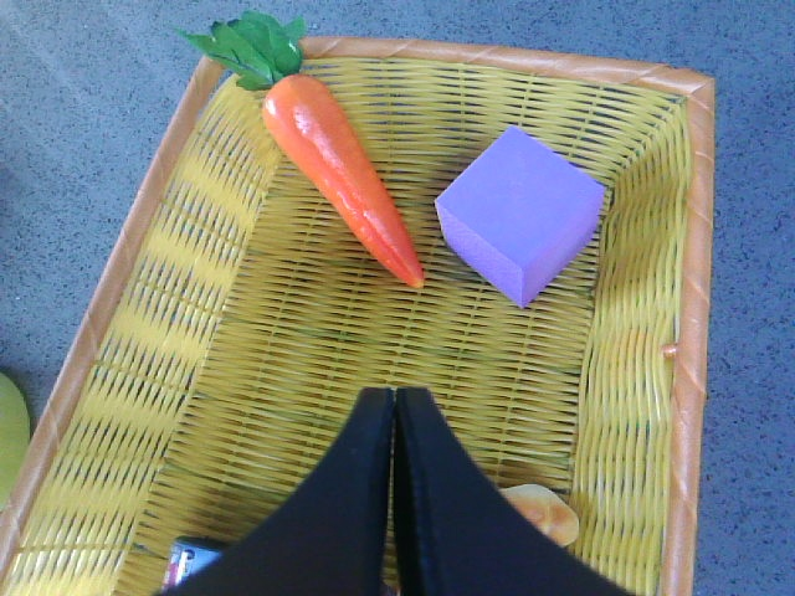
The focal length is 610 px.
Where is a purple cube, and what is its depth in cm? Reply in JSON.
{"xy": [519, 211], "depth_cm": 30.3}
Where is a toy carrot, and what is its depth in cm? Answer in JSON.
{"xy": [304, 118], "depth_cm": 34.0}
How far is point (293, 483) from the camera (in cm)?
33.3
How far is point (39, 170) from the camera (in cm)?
44.6
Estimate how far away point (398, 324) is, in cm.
35.7
